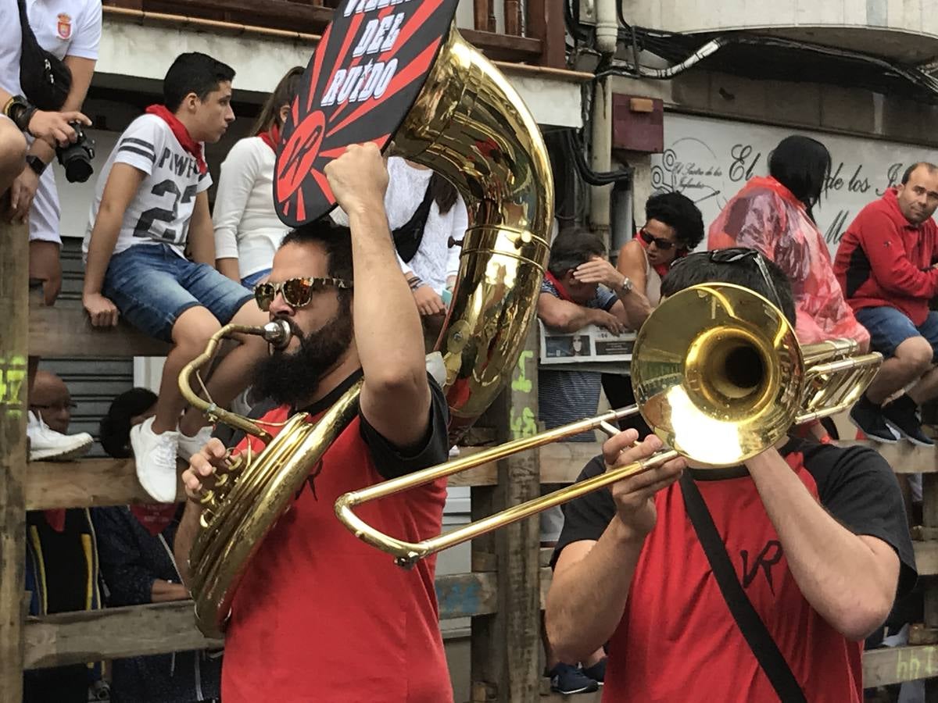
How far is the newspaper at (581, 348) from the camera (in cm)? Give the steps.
Edge pixels: (539, 345), (632, 352)
Physical span: about 38.2 cm
Span in the image = sqrt((632 - 539)^2 + (352 - 345)^2) = 93 px
Focal length: about 1310 px
Depth = focal length * physical span / span in the image = 1310 * 38.2 / 93 = 538.1 cm
